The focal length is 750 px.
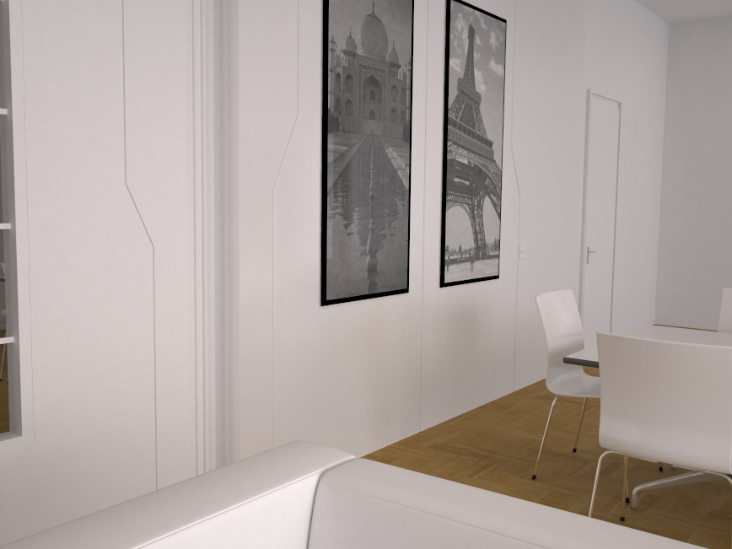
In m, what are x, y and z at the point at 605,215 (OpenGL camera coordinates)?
(2.34, 0.58, -7.33)

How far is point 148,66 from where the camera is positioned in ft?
10.00

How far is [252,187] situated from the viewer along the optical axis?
10.9 feet

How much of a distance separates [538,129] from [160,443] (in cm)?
375

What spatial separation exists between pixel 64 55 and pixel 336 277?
1663 millimetres

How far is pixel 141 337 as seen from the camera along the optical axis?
3111 mm

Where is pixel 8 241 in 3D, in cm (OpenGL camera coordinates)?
(-129, 12, -268)

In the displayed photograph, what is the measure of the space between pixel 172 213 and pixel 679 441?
2198 mm

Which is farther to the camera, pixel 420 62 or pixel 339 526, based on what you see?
pixel 420 62

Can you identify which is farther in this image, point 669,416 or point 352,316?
point 352,316

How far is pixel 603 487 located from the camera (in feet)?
12.2

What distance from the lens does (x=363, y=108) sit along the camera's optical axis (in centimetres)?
391

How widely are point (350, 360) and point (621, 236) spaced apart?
15.8 feet

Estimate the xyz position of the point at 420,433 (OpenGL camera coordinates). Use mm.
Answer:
(331, -971, -4562)

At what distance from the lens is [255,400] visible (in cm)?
345

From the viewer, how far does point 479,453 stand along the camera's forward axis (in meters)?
4.22

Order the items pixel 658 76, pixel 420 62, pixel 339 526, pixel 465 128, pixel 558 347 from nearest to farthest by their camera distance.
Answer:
pixel 339 526 < pixel 558 347 < pixel 420 62 < pixel 465 128 < pixel 658 76

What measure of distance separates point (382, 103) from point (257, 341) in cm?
150

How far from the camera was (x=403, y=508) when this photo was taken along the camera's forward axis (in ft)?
4.55

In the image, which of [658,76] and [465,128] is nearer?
[465,128]

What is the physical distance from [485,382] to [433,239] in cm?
125

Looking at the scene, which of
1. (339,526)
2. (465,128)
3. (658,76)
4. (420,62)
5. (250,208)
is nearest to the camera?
(339,526)

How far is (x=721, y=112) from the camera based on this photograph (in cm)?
838
